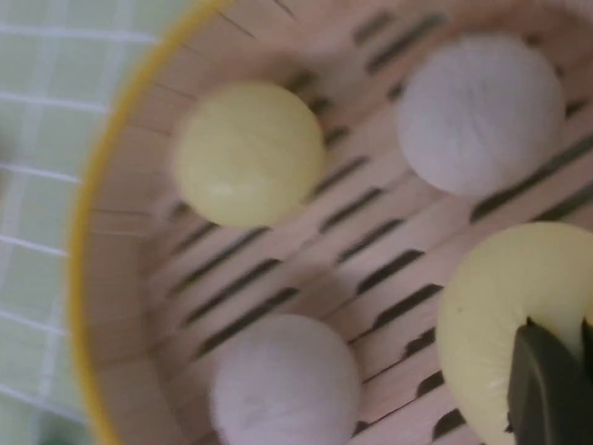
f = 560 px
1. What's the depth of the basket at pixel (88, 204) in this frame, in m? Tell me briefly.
Looks like 0.233m.
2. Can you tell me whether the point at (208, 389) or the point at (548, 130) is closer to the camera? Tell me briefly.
The point at (548, 130), it seems.
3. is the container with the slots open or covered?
open, no lid
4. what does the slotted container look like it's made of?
It looks like it's made of molded plastic.
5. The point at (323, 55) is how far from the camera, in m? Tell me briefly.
The depth is 0.230m.
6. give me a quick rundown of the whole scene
A pinkish-beige slotted basket with a yellow rim holds two pale yellow and two whitish round objects. It sits on a light green surface with white grid lines. A dark gripper tip is at the lower right, in front of one of the yellow ones.
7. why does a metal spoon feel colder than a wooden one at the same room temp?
Metal conducts heat away from your skin faster than wood does.
